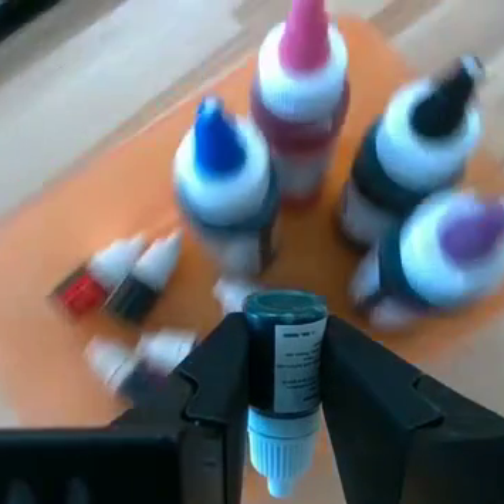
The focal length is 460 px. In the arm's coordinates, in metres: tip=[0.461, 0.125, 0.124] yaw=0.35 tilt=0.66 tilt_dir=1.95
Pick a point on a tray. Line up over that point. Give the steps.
Tray: pixel (6, 307)
Where the gripper would land: (292, 339)
Gap right in the picture ≈ -0.133 m
Gap up in the picture ≈ 0.032 m
Picture right, in the arm's axes = (cos(yaw), sin(yaw)) = (cos(0.35), sin(0.35)) = (0.939, 0.343)
Picture up, in the arm's axes = (-sin(yaw), cos(yaw)) = (-0.343, 0.939)
Move = gap right × picture right + gap up × picture up = -0.133 × (0.939, 0.343) + 0.032 × (-0.343, 0.939) = (-0.136, -0.016) m
Goal = tip + move = (0.461, 0.125) + (-0.136, -0.016) = (0.325, 0.109) m
Distance to move = √((-0.136)² + (-0.016)²) = 0.137 m
Lined up already (within 0.02 m)? 0.137 ≥ 0.02, so no
